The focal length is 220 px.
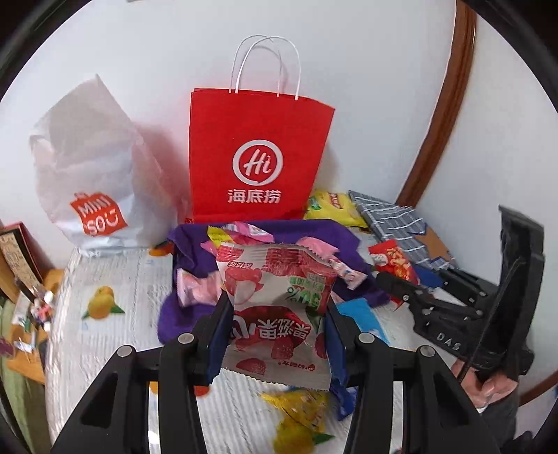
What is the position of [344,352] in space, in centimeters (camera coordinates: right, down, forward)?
(2.5, 4.0, 6.8)

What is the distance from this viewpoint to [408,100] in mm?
409

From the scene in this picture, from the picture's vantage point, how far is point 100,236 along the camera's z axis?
28.5 centimetres

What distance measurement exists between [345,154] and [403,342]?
455 millimetres

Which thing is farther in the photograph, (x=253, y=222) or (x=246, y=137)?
(x=253, y=222)

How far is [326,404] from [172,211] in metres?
0.396

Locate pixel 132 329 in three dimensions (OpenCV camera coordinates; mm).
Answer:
(-207, 126, 243)

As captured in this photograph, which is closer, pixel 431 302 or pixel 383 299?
pixel 431 302

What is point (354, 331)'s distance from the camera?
0.260ft

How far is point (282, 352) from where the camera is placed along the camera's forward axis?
0.296ft

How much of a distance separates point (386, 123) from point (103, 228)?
26.95 inches

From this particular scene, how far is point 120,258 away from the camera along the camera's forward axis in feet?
1.075

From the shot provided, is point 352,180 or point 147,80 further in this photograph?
point 352,180

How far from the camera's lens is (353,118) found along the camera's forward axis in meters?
0.431

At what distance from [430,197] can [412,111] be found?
0.970 ft

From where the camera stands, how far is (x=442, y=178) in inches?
20.33

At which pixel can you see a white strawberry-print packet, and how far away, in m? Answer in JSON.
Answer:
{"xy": [279, 293], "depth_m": 0.091}

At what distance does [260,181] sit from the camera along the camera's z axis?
1.199 feet
